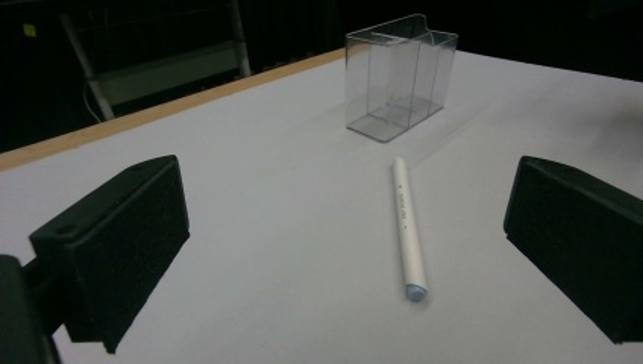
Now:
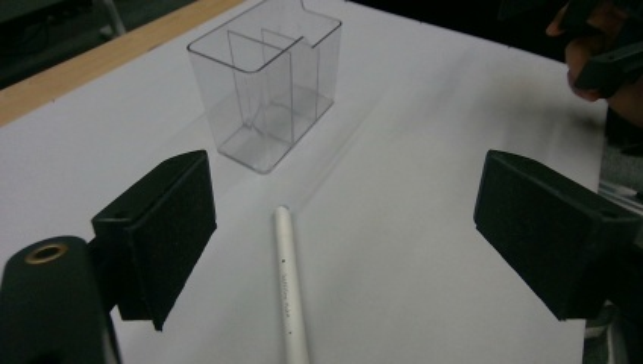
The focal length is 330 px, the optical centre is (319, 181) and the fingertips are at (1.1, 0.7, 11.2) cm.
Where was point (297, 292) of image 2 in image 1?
[411, 207]
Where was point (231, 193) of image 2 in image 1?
[355, 152]
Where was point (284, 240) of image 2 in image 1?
[401, 174]
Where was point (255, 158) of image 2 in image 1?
[377, 133]
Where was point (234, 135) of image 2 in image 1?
[361, 119]
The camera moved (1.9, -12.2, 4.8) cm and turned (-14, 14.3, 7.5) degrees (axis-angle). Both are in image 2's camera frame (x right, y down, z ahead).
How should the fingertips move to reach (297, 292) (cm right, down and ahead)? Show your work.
In image 1: (411, 207)
Lens distortion: small
With the camera's turn undone = (411, 207) rotated by (14, -14.3, -7.5) degrees = (324, 119)
Shift in y = 119 - 292 = -173 px
Pixels from centre = 119 - 181 = -62 px
Depth = (focal length * move down - pixels from centre * move ahead) / shift = (330 * (-12.2) - (-62) * 4.8) / (-173) = (-4026 - (-297.6)) / (-173) = -3728.4 / (-173) = 21.6 cm
Right of the camera = (x - centre x) * depth / focal length = (297 - 319) * 21.6 / 330 = -1.4 cm
Down from the camera = (y - centre y) * depth / focal length = (292 - 181) * 21.6 / 330 = 7.3 cm
From the fingertips = (right, down, depth) - fingertips = (-1.4, 7.3, 21.6) - (1.1, 0.7, 11.2) = (-2.5, 6.6, 10.4) cm
Between the fingers? no
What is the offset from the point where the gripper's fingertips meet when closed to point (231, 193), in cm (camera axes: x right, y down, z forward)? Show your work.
In image 1: (355, 152)
Lens distortion: small
With the camera's turn undone = (355, 152) rotated by (14, -14.3, -7.5) degrees = (262, 67)
Shift in y = 67 - 193 = -126 px
Pixels from centre = 67 - 181 = -114 px
Depth = (focal length * move down - pixels from centre * move ahead) / shift = (330 * (-12.2) - (-114) * 4.8) / (-126) = (-4026 - (-547.2)) / (-126) = -3478.8 / (-126) = 27.6 cm
Right of the camera = (x - centre x) * depth / focal length = (231 - 319) * 27.6 / 330 = -7.4 cm
Down from the camera = (y - centre y) * depth / focal length = (193 - 181) * 27.6 / 330 = 1.0 cm
From the fingertips = (right, down, depth) - fingertips = (-7.4, 1.0, 27.6) - (1.1, 0.7, 11.2) = (-8.5, 0.3, 16.4) cm
Between the fingers? no
